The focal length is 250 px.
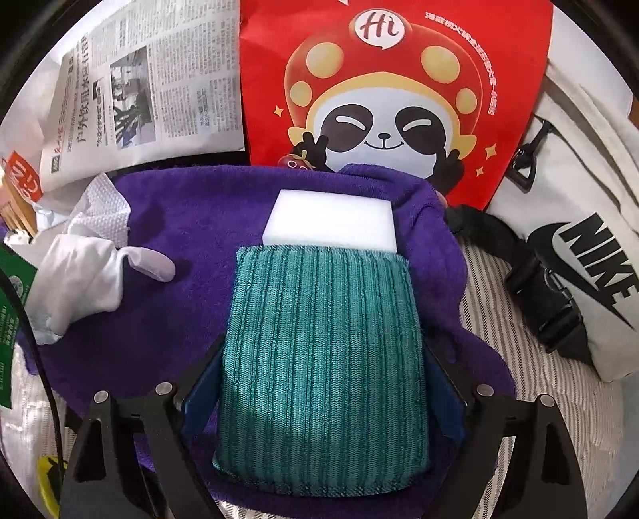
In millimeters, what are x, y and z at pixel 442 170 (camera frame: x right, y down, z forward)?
(96, -82, 172)

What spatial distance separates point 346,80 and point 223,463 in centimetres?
22.2

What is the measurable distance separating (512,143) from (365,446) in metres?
0.224

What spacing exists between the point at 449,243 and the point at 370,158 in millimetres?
88

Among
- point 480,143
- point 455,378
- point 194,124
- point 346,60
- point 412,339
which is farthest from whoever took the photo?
point 194,124

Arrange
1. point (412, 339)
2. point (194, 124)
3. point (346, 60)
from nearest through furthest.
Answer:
point (412, 339) < point (346, 60) < point (194, 124)

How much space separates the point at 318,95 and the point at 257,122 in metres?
0.055

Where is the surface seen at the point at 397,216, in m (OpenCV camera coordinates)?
(0.053, -0.040, 0.170)

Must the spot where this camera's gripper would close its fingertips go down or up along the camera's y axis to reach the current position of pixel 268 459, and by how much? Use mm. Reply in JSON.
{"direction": "down", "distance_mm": 34}

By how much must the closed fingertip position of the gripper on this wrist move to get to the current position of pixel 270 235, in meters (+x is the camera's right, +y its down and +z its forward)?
(-0.033, -0.057, 0.013)

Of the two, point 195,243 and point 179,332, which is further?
point 195,243

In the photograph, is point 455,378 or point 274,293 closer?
point 455,378

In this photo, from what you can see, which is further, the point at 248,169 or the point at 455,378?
the point at 248,169

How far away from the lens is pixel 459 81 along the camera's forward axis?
0.112m

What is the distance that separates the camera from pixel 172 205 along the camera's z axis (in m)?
0.194

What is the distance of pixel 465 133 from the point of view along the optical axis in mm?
142

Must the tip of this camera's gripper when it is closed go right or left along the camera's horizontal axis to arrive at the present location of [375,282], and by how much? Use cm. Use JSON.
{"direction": "right", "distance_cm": 2.2}

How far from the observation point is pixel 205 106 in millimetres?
155

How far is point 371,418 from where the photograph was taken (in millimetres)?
79

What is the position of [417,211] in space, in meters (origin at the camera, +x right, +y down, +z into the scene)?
(0.065, -0.041, 0.159)

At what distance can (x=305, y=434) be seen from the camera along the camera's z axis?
76 mm

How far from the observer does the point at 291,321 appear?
0.099 meters

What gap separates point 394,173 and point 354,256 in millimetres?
89

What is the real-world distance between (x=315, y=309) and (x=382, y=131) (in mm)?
138

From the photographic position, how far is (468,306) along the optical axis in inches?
6.24

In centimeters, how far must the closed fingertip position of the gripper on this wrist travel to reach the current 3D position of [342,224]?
6.9

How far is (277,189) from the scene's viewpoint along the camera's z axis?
0.184 m
